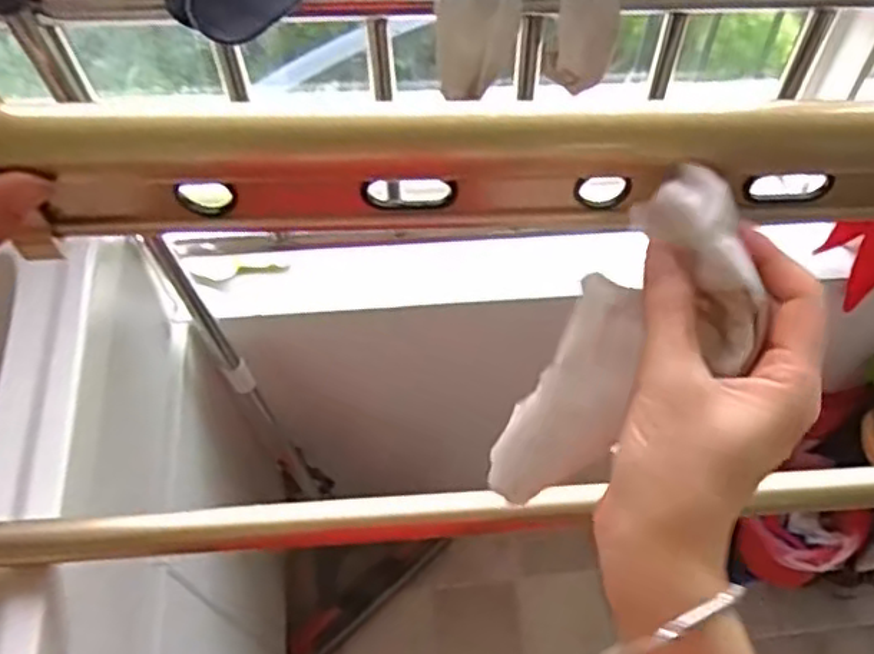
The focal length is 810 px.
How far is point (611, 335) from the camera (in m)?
0.292
